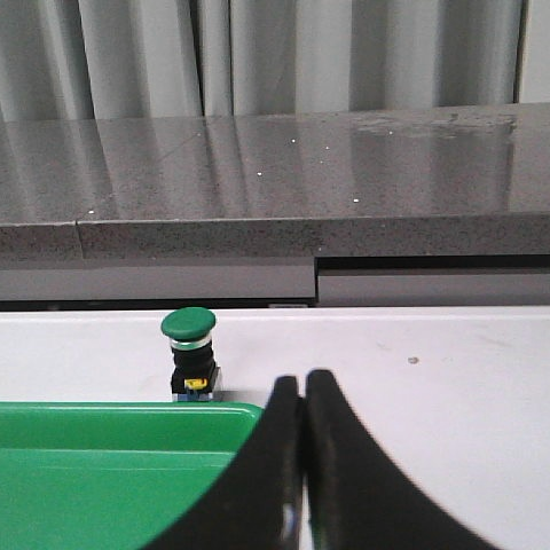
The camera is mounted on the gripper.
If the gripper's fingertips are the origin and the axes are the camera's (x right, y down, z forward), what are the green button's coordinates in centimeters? (-7.9, 1.1, 27.8)
